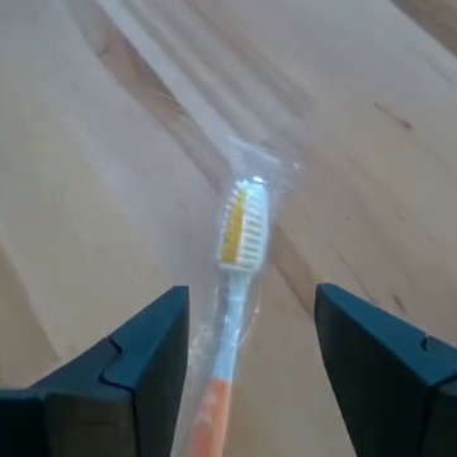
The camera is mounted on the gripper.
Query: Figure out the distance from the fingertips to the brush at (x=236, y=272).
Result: Approximately 3.4cm.
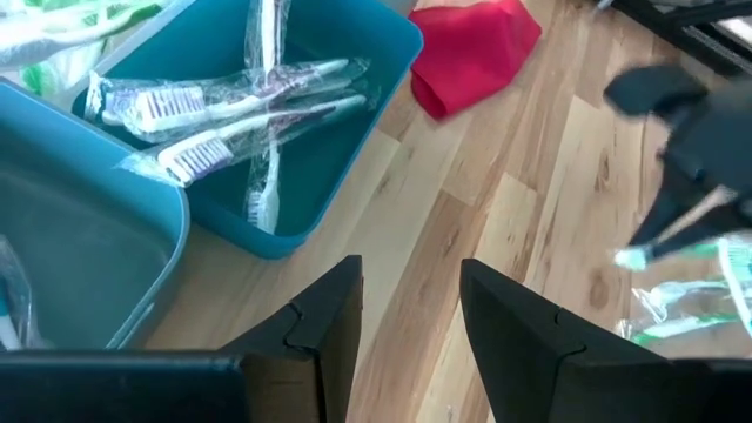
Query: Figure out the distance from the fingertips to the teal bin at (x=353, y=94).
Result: Approximately 20.6cm.
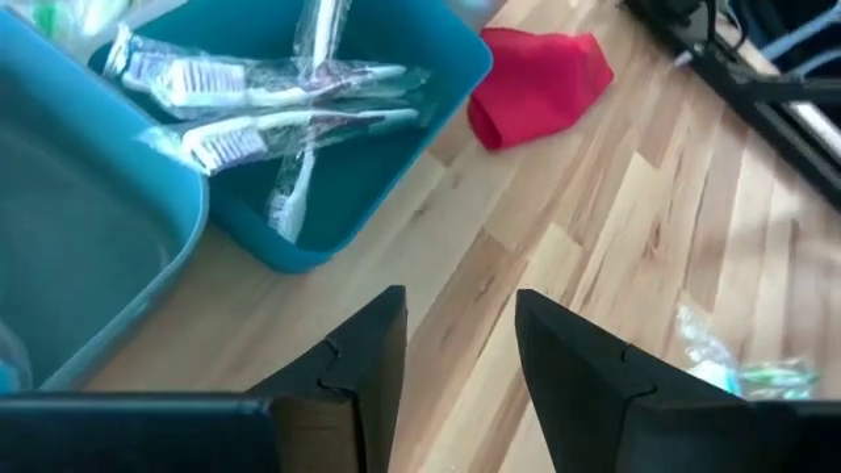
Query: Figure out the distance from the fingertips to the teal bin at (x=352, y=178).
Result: Approximately 17.9cm.
